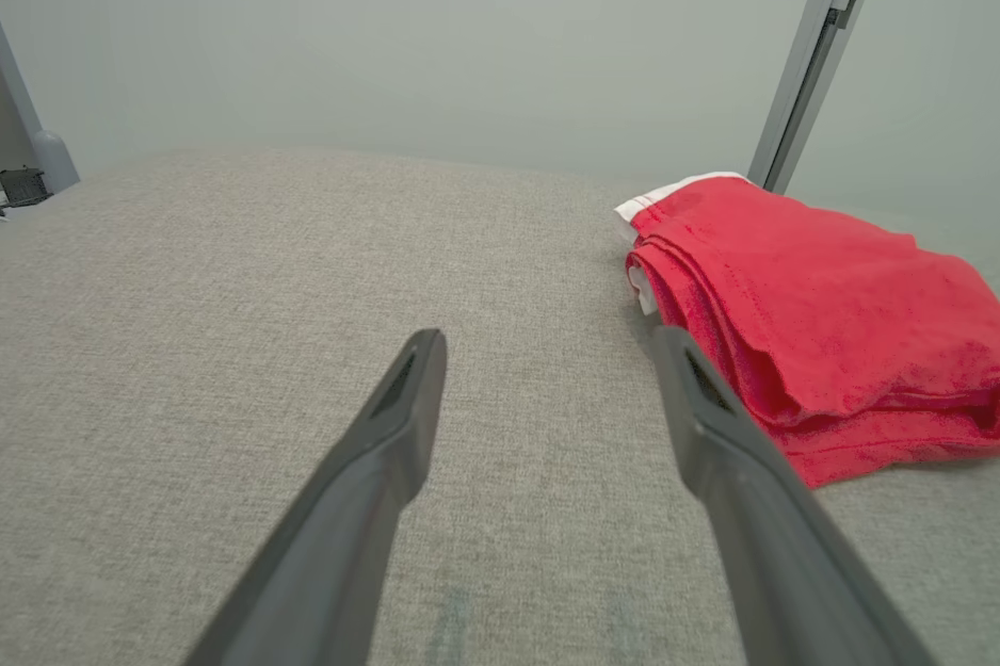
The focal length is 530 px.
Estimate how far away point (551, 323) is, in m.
0.254
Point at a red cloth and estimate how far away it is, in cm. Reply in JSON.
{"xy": [854, 328], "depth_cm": 20.8}
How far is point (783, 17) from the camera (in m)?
0.615
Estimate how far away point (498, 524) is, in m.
0.172
